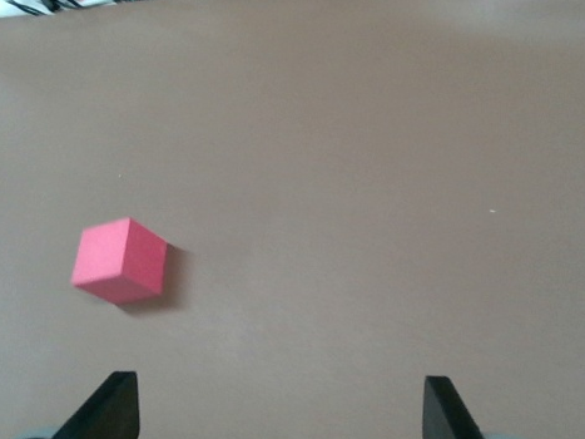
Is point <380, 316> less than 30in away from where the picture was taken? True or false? true
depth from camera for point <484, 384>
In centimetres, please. About 33.1cm.
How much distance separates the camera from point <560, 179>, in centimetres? The depth is 37.2cm.
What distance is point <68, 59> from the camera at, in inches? Point <68, 59> sits about 30.9in away.
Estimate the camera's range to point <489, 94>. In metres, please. The depth is 0.433m.
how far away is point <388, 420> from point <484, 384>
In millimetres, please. I get 72mm.
